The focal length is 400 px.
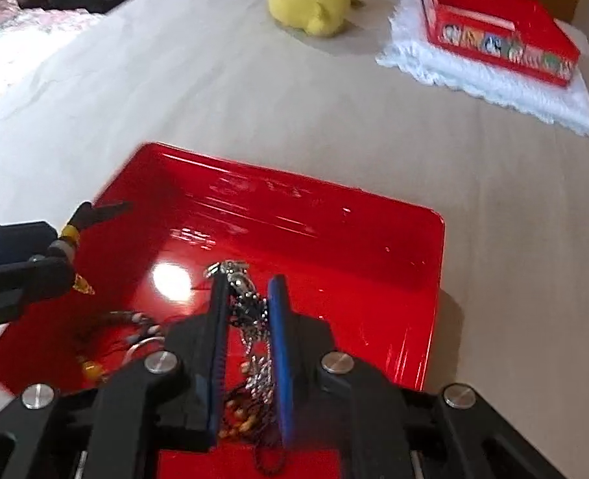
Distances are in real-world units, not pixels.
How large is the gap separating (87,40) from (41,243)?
23.81 inches

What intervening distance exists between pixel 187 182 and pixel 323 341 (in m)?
0.269

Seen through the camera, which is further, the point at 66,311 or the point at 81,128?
the point at 81,128

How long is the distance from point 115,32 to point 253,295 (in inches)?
25.36

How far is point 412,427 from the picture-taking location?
2.69 inches

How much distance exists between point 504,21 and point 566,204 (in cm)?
43.2

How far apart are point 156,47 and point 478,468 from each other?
62.1 centimetres

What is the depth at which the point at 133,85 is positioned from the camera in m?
0.463

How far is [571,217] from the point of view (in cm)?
35.6

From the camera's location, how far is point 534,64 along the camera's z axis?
1.542 ft

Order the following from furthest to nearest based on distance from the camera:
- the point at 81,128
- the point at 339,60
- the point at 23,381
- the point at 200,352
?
the point at 339,60 > the point at 81,128 > the point at 23,381 > the point at 200,352

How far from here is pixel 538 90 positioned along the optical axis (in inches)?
17.74

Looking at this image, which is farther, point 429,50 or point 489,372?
point 429,50

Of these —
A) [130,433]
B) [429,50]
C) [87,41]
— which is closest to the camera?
[130,433]

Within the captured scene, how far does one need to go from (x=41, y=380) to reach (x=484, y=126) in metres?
0.523

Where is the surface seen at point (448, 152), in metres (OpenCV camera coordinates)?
(0.170, -0.090, 0.405)

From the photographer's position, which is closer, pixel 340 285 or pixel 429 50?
pixel 340 285

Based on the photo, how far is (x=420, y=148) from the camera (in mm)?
407

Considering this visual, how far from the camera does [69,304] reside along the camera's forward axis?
26.5 centimetres

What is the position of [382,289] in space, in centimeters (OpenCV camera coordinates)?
(7.0, 4.0, 31.1)

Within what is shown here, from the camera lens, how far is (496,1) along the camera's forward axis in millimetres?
569

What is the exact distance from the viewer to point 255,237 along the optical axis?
0.334m

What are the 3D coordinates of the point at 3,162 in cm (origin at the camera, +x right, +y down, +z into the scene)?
(-34.9, -8.4, 37.9)
